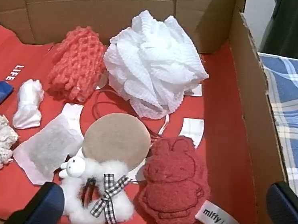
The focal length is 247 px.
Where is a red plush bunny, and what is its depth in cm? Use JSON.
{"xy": [176, 188], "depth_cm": 14.6}
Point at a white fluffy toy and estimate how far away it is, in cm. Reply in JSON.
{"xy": [99, 202], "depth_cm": 14.9}
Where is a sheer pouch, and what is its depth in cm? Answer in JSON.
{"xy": [49, 150], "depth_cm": 18.0}
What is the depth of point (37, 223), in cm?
7.7
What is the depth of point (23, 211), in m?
0.076
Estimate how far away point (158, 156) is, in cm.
16.6
